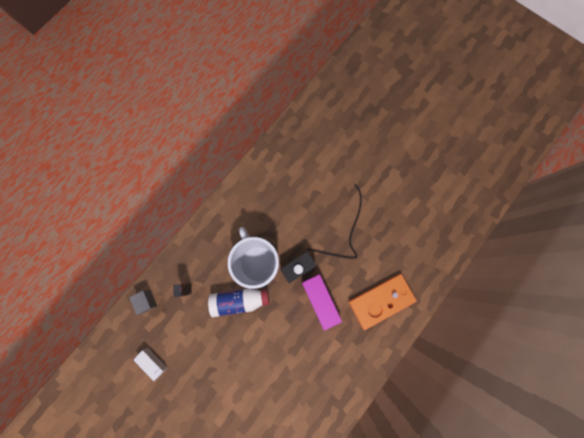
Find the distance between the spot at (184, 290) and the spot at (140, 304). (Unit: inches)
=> 3.7 inches
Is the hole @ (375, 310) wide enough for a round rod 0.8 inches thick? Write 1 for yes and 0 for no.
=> 1
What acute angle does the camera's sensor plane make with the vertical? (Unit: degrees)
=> 80°
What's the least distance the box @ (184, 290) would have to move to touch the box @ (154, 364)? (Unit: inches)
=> 4.9 inches
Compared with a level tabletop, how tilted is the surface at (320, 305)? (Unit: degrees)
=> 0°
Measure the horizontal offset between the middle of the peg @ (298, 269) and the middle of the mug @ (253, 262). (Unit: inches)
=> 3.3 inches
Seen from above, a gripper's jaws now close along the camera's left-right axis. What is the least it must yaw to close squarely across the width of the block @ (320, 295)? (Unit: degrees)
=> 25°
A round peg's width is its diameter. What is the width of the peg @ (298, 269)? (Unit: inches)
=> 0.7 inches
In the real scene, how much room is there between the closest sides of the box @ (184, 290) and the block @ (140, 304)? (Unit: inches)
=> 2.3 inches
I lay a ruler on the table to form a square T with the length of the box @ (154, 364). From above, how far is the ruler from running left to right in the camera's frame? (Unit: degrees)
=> 48°
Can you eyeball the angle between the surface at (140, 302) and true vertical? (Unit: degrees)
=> 90°
